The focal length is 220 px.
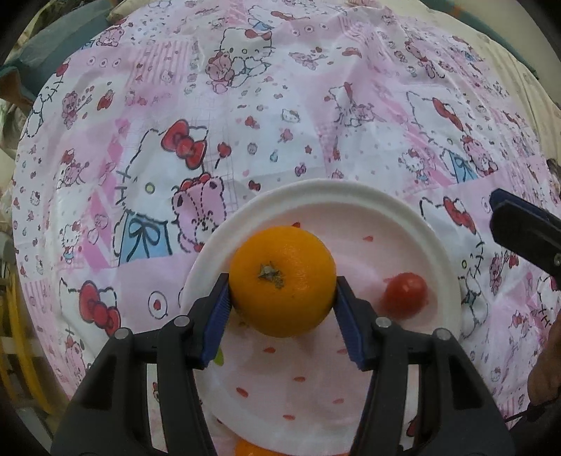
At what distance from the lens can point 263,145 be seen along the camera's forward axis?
0.162 m

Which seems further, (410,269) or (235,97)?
(235,97)

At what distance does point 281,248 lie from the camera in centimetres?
10.2

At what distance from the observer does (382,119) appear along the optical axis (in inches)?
7.56

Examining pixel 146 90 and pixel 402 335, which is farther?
pixel 146 90

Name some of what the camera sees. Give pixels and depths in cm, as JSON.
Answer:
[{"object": "white plate", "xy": [351, 191], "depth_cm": 15.1}, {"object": "pink cartoon-print cloth", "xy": [245, 105], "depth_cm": 17.4}]

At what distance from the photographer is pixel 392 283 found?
0.415ft

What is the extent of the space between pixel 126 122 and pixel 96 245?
0.143 metres

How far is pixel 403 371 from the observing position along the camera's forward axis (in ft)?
0.154

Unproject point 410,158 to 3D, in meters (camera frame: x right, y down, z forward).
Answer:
(0.124, -0.064, 0.175)

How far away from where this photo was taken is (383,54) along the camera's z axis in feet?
0.754

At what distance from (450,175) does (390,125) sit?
0.084 meters

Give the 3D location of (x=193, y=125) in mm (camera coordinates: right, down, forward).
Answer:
(-82, -92, 172)

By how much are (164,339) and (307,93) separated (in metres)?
0.218

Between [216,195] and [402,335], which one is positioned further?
[216,195]

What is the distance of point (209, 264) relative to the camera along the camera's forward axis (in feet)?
0.426

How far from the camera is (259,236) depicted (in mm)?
112

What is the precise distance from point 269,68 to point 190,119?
0.108m
